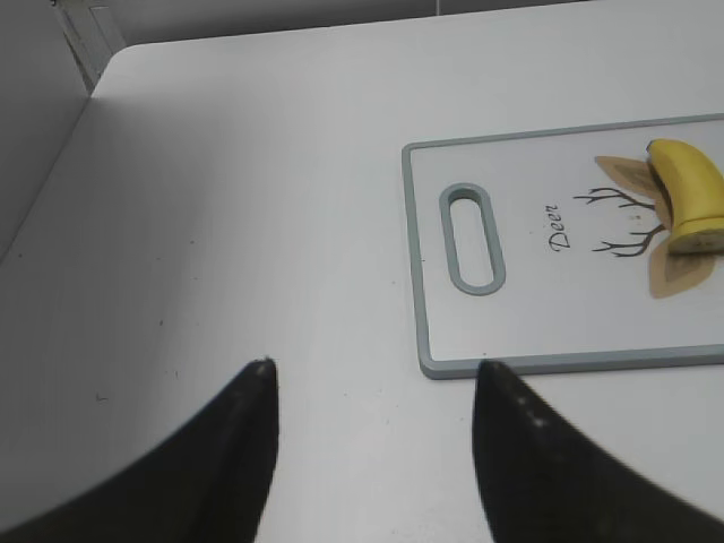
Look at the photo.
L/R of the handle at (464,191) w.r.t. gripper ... right
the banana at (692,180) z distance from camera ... 40.0 cm
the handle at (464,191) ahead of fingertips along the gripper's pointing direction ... 34.0 cm
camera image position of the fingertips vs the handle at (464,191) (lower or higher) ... lower
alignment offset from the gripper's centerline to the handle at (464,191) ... right by 7.6 cm and down by 3.7 cm
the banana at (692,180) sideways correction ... right by 22.9 cm
